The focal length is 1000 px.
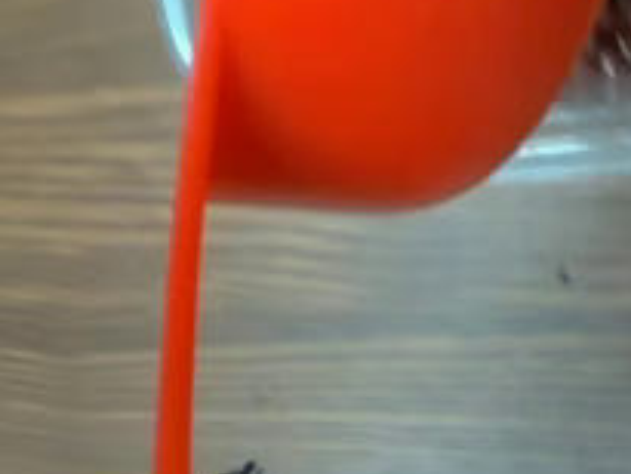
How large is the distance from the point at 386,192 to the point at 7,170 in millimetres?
251

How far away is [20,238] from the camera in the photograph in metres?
0.342

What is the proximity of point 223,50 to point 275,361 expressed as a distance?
229mm

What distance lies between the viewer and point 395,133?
0.108 meters

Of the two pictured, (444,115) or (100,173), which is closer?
(444,115)

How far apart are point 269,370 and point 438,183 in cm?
21.3

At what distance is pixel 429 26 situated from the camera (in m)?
0.102

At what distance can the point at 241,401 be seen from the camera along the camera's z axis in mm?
327

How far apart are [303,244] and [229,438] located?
0.073 metres

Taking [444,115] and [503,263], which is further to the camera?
[503,263]

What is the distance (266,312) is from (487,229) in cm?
7.4

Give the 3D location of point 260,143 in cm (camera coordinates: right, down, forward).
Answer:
(-0.6, -1.0, 10.6)

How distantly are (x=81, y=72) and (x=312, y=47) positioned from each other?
234 mm

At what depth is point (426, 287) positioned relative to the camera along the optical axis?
0.297 metres

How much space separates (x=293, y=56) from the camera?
0.100 meters

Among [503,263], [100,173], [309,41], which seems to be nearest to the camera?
[309,41]

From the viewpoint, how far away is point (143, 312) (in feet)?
1.088

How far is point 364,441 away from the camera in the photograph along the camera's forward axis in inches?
12.43

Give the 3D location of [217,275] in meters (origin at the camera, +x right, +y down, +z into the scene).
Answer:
(-0.032, 0.012, 0.319)

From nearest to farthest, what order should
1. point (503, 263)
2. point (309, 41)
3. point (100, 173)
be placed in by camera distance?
point (309, 41) → point (503, 263) → point (100, 173)

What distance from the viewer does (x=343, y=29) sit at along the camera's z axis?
0.099 m

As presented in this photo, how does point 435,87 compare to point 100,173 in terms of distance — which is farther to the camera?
point 100,173

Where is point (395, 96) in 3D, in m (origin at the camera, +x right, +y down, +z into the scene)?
(0.008, -0.015, 0.105)
